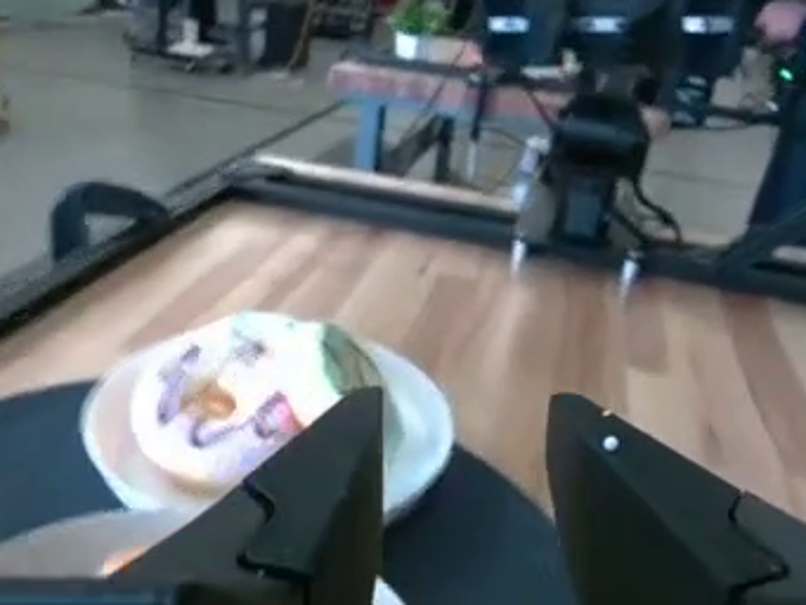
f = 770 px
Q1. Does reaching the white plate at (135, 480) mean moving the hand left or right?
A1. left

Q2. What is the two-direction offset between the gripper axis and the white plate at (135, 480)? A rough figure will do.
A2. left by 15 centimeters, then down by 16 centimeters

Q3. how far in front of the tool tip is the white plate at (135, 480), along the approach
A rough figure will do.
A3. 22 centimeters

